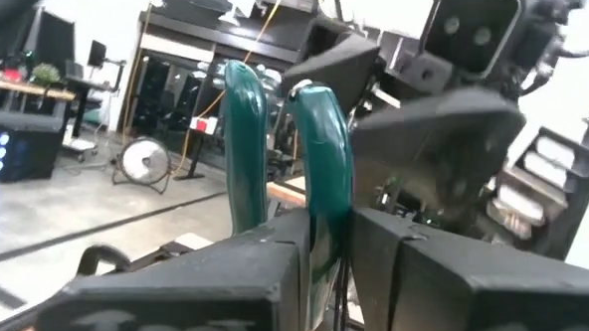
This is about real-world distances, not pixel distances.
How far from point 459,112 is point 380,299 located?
97mm

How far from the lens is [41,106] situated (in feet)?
10.70

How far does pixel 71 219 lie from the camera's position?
2.61 m

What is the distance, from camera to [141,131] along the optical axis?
500.9cm

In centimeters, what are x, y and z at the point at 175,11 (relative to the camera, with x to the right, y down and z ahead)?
(-191.6, -248.7, 518.9)

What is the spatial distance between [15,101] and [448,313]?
13.336 feet

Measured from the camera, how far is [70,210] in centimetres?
275.0

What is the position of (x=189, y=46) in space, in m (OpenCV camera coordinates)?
(-1.690, -1.923, 5.195)

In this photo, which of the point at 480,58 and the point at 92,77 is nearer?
the point at 480,58

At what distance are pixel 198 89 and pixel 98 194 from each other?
242.3cm

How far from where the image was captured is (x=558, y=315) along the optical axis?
0.04 m

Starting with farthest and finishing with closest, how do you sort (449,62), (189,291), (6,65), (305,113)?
(6,65), (449,62), (305,113), (189,291)

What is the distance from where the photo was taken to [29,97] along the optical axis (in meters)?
3.15

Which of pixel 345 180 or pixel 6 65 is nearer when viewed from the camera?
pixel 345 180

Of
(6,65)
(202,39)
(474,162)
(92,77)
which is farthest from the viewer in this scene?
(202,39)

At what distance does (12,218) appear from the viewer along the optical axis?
2357mm

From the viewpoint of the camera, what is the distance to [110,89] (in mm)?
4360

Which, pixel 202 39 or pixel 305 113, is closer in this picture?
pixel 305 113

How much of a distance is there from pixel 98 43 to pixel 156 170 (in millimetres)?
1882

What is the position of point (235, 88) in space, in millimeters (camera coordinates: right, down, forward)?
(-19, -25, 106)

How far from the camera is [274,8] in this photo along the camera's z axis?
5089 millimetres

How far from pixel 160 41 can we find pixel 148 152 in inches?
95.08

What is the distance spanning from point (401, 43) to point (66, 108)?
4.30m
